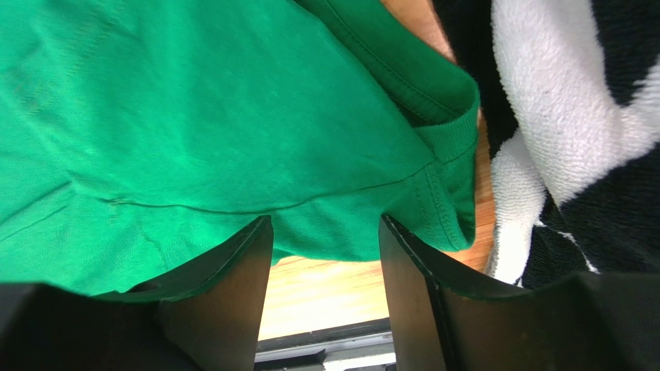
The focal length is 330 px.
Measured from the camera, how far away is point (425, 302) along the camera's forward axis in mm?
78

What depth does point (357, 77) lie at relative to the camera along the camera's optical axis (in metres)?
0.146

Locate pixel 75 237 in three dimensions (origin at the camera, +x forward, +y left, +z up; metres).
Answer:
(0.233, 0.177, -0.037)

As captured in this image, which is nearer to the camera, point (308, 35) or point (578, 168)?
point (578, 168)

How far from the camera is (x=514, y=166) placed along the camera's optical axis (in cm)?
13.2

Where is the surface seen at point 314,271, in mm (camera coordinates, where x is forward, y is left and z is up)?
(222, 7, -58)

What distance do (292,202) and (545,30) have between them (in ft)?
0.442

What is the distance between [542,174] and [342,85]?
8.7 cm

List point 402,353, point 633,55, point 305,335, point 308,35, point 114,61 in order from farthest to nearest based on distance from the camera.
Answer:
point 305,335 → point 114,61 → point 308,35 → point 402,353 → point 633,55

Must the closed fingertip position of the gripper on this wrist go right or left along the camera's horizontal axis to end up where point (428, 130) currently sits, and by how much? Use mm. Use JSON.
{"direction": "right", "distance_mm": 47}

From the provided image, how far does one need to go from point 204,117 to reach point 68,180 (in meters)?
0.115

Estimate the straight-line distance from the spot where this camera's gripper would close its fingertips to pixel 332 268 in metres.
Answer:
0.079

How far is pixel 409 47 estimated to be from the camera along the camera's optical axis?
0.465 ft

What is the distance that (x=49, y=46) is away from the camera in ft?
0.556

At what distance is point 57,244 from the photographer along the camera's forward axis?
23.9cm

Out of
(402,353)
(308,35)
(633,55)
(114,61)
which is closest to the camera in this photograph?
(633,55)

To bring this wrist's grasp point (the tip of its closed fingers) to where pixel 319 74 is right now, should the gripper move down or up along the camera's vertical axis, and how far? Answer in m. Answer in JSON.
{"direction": "up", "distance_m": 0.067}

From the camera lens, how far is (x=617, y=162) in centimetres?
8.2

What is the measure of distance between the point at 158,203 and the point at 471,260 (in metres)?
0.194

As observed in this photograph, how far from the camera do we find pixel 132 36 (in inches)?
6.42

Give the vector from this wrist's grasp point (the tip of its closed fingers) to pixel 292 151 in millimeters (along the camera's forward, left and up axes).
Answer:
(23, 17, 34)

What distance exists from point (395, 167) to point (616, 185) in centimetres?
8.6

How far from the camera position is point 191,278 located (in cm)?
7.8

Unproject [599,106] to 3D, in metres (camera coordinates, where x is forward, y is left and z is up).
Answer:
(0.082, -0.068, 0.019)

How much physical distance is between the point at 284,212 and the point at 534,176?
122 millimetres

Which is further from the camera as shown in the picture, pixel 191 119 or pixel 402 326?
pixel 191 119

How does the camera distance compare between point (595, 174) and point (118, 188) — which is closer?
point (595, 174)
